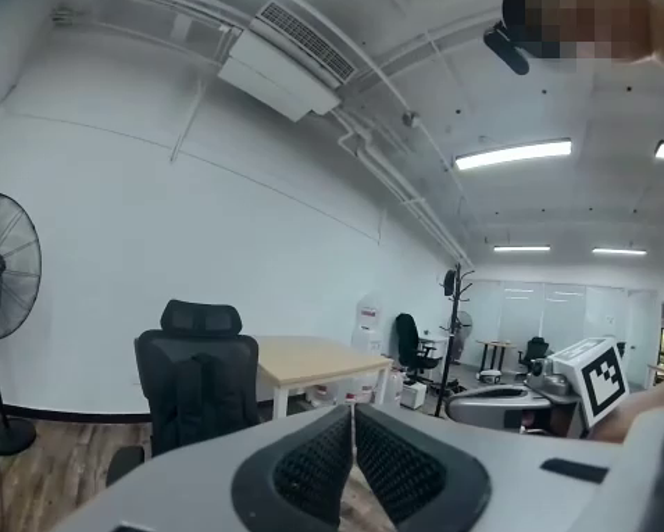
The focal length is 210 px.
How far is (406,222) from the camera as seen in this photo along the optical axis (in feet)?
11.916

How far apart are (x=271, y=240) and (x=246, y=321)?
78.0 cm

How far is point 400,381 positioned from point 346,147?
258.4cm

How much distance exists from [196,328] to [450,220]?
493.1 centimetres

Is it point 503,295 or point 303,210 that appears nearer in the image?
point 303,210

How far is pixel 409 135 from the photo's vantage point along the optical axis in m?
2.724

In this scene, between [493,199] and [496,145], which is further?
[493,199]

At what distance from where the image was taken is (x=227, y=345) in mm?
879

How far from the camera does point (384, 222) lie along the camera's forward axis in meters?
3.183

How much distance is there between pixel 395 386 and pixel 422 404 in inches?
24.42

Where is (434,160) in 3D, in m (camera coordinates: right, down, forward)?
(1.623, -1.769, 3.082)

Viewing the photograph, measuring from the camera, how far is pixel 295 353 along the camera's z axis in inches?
53.02

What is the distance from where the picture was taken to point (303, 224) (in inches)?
87.56

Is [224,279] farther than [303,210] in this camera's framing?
No

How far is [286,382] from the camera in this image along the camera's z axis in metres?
0.874

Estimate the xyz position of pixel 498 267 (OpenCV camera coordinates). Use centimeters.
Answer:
(431.7, -8.3, 458.2)

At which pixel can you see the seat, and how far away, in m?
(199, 381), 0.564 m

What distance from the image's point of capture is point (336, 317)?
2.448 metres
